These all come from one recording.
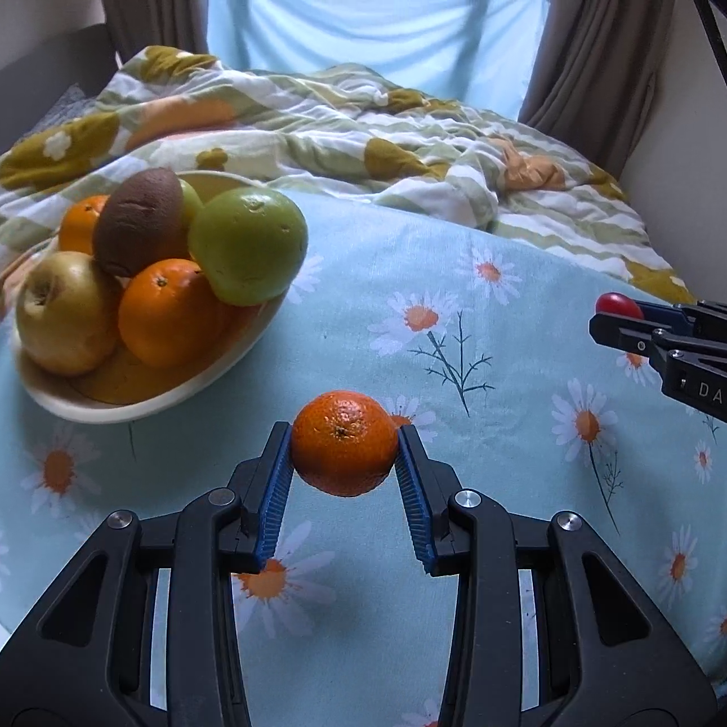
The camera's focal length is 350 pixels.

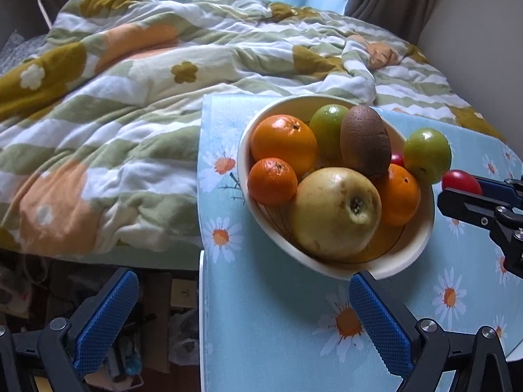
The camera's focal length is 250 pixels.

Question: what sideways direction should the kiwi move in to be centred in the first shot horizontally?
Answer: right

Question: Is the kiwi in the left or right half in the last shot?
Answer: right

